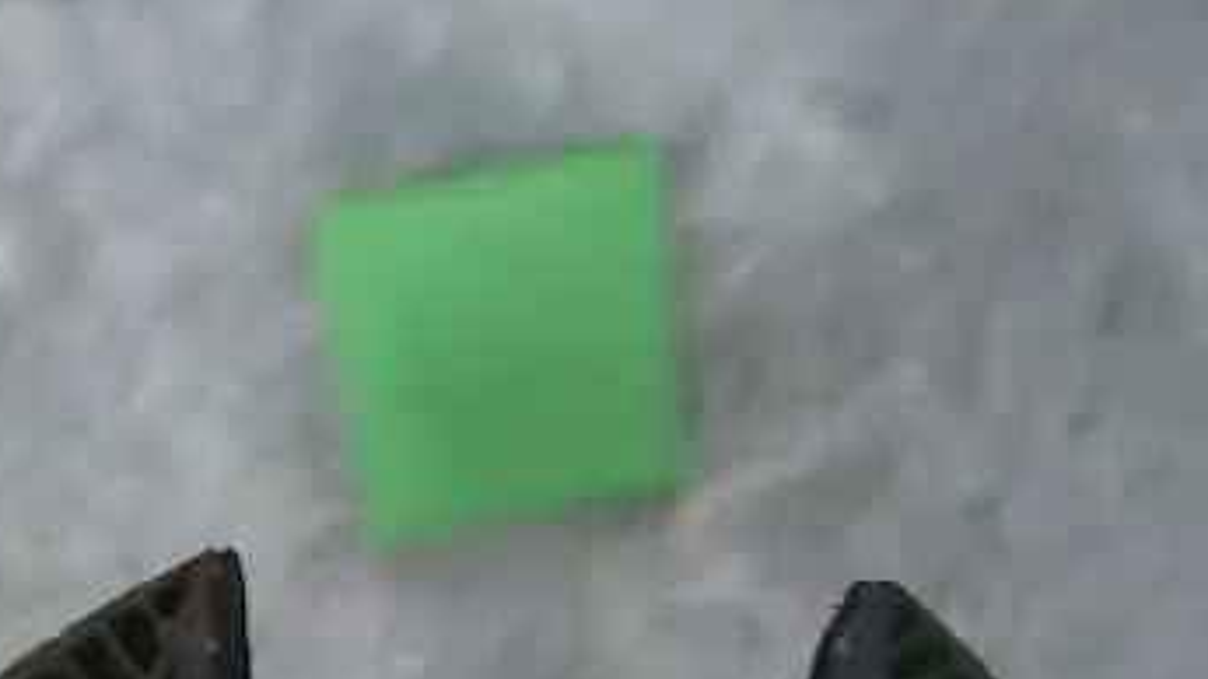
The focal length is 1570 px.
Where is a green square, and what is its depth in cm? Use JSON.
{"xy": [505, 341], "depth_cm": 16.5}
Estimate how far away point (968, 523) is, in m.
0.188
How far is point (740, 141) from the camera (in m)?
0.173
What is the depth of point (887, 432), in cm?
18.4
